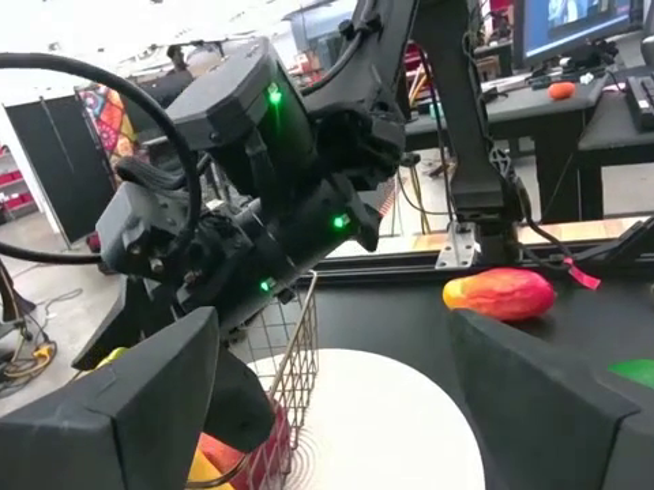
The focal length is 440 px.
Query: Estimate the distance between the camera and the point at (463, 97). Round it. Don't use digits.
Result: Fifty centimetres
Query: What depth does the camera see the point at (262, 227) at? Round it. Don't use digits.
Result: Twenty-five centimetres
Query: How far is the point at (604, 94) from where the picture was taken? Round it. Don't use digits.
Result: One hundred sixteen centimetres
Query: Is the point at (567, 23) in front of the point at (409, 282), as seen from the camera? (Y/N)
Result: N
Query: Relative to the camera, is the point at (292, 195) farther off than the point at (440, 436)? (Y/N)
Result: N
